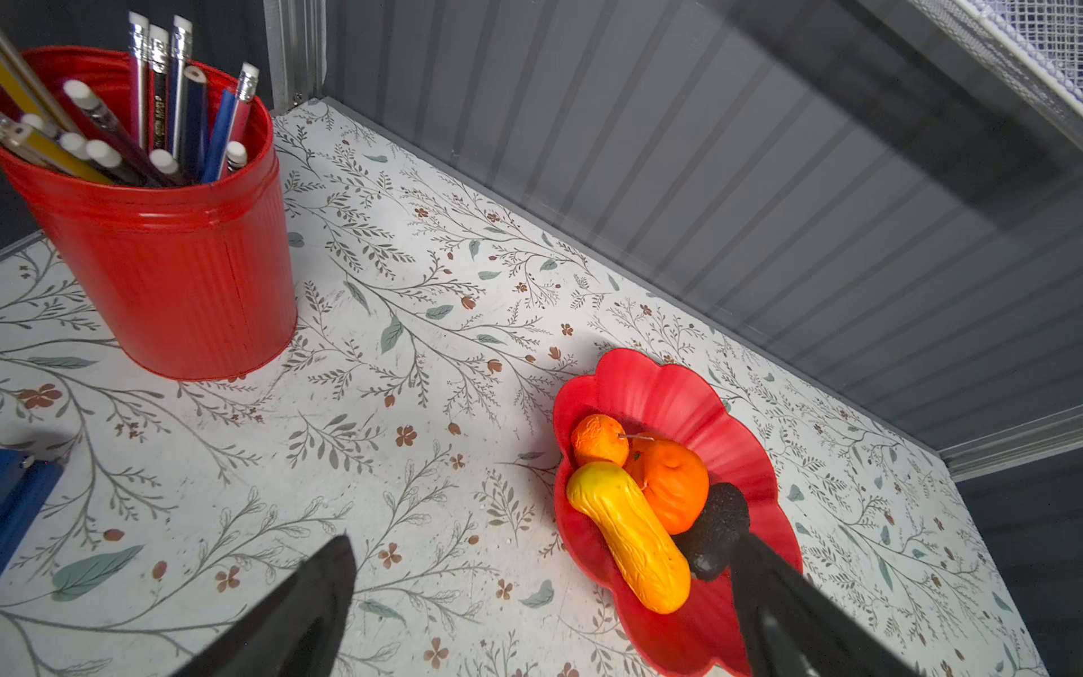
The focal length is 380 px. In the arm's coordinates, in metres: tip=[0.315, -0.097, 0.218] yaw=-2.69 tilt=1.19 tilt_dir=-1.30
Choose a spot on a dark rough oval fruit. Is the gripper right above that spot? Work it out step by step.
Dark rough oval fruit: pixel (705, 544)
Spot straight below the gripper: (404, 631)
Error right in the image: about 0.223 m
Error up in the image: about 0.055 m
Image right, in the arm's axes = (cos(yaw), sin(yaw)) = (cos(-2.69), sin(-2.69)) = (-0.900, -0.436)
Image up, in the arm's axes = (-sin(yaw), cos(yaw)) = (0.436, -0.900)
Move = error right * image right + error up * image up = 0.223 * (-0.900, -0.436) + 0.055 * (0.436, -0.900) = (-0.177, -0.147) m
Target = tip + move = (0.315, -0.097) + (-0.177, -0.147) = (0.138, -0.244) m
Distance to move = sqrt((-0.177)^2 + (-0.147)^2) = 0.230 m
Lined up (within 0.02 m)? 0.230 >= 0.02, so no
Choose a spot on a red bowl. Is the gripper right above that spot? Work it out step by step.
Red bowl: pixel (656, 398)
Spot straight below the gripper: (404, 631)
Error right in the image: about 0.212 m
Error up in the image: about 0.187 m
Image right, in the arm's axes = (cos(yaw), sin(yaw)) = (cos(-2.69), sin(-2.69)) = (-0.900, -0.436)
Image up, in the arm's axes = (-sin(yaw), cos(yaw)) = (0.436, -0.900)
Move = error right * image right + error up * image up = 0.212 * (-0.900, -0.436) + 0.187 * (0.436, -0.900) = (-0.109, -0.261) m
Target = tip + move = (0.315, -0.097) + (-0.109, -0.261) = (0.206, -0.358) m
Distance to move = sqrt((-0.109)^2 + (-0.261)^2) = 0.283 m
Lined up (within 0.02 m)? 0.283 >= 0.02, so no
